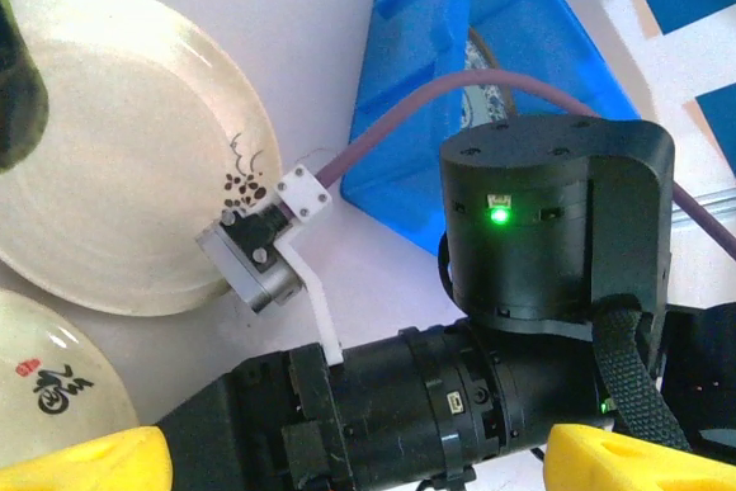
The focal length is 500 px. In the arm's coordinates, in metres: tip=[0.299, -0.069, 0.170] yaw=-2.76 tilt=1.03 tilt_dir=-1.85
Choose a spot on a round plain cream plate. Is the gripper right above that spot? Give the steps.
Round plain cream plate: pixel (31, 390)
Going straight down, the gripper lands at: (87, 433)
Gap right in the picture ~ -0.022 m
Gap up in the picture ~ 0.017 m
Picture right, in the arm's axes = (cos(yaw), sin(yaw)) = (cos(-2.76), sin(-2.76)) = (-0.928, -0.372)
Picture up, in the arm's axes = (-sin(yaw), cos(yaw)) = (0.372, -0.928)
Move = gap right * picture right + gap up * picture up = -0.022 * (-0.928, -0.372) + 0.017 * (0.372, -0.928) = (0.027, -0.008) m
New position = tip + move = (0.299, -0.069) + (0.027, -0.008) = (0.326, -0.077) m
Length of the move = sqrt(0.027**2 + (-0.008)**2) = 0.028 m
Lined up (within 0.02 m)? 0.028 >= 0.02, so no
